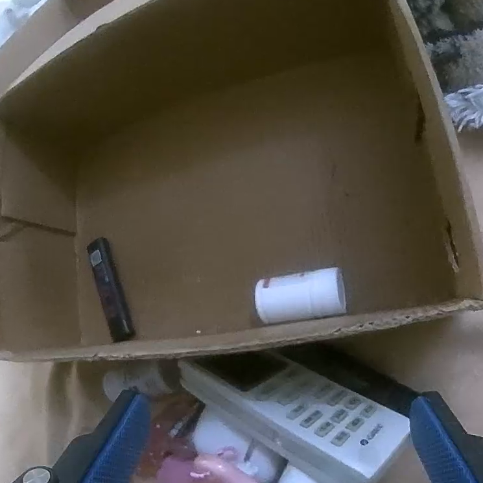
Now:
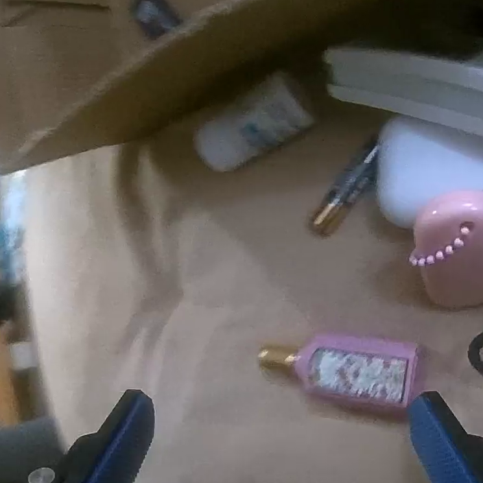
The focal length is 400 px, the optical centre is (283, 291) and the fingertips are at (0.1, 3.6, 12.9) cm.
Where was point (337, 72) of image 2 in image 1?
[183, 374]
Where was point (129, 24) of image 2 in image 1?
[85, 265]
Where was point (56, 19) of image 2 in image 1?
[37, 238]
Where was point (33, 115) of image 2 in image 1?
[8, 333]
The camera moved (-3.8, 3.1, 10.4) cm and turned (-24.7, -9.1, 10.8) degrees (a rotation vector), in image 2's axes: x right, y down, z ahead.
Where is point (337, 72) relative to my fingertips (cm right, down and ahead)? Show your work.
Same point in image 1: (183, 374)
Lens distortion: too large to triangulate
Depth by eye: about 12.0 cm
Right of the camera: about 1.8 cm
Down from the camera: about -7.5 cm
From the fingertips = (right, down, depth) - fingertips = (1.8, -7.5, 12.0) - (0.1, 3.6, 12.9) = (1.7, -11.1, -0.9) cm
Between the fingers? no
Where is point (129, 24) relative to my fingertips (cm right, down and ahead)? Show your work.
Same point in image 1: (85, 265)
Lens distortion: too large to triangulate
Depth by eye: about 18.8 cm
Right of the camera: about -9.3 cm
Down from the camera: about -16.1 cm
From the fingertips = (right, down, depth) - fingertips = (-9.3, -16.1, 18.8) - (0.1, 3.6, 12.9) = (-9.4, -19.7, 5.9) cm
Between the fingers? no
